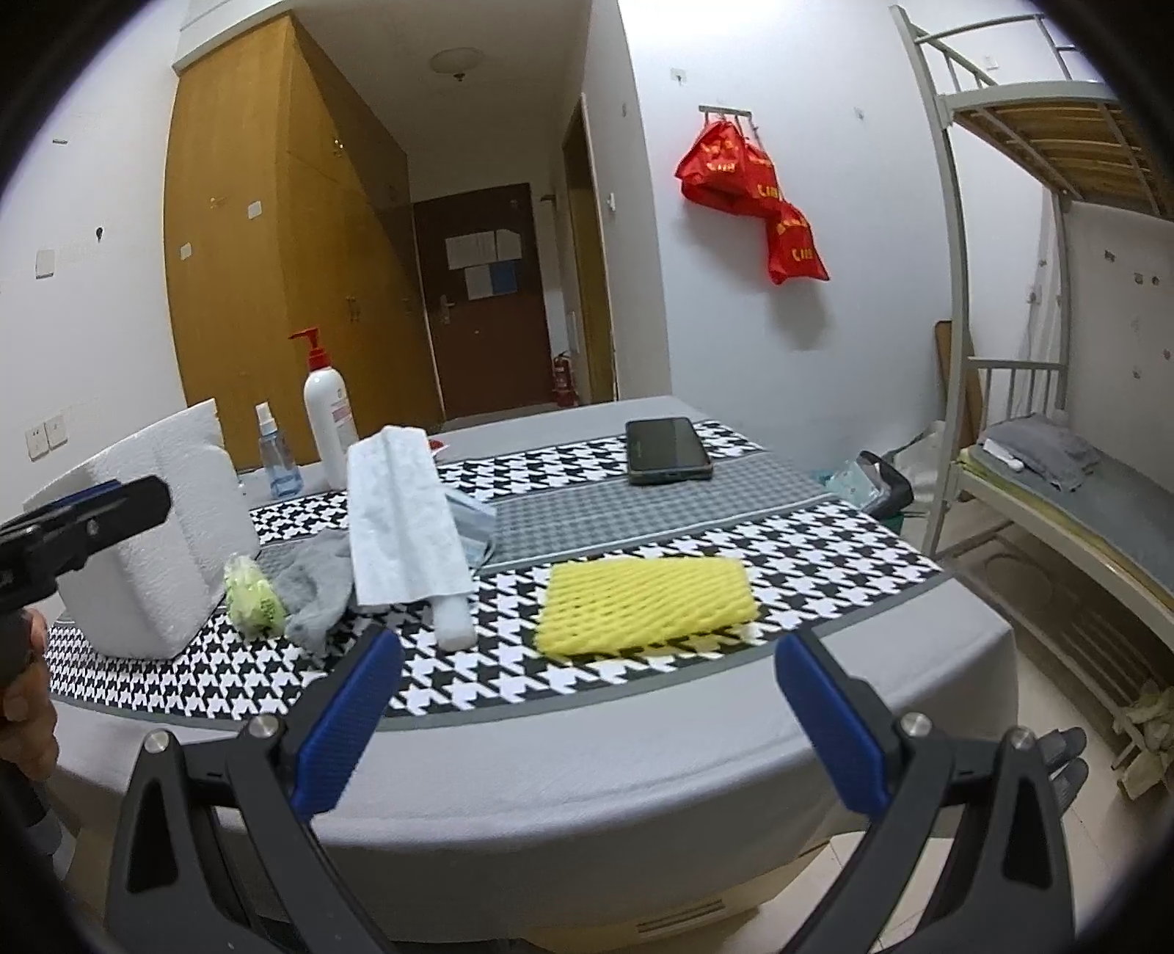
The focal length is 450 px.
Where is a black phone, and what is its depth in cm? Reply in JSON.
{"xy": [666, 452], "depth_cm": 43.5}
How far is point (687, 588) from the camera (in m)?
0.226
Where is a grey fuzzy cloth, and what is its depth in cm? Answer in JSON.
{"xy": [312, 577], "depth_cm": 26.8}
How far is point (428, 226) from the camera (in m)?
3.244
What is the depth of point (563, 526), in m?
0.351
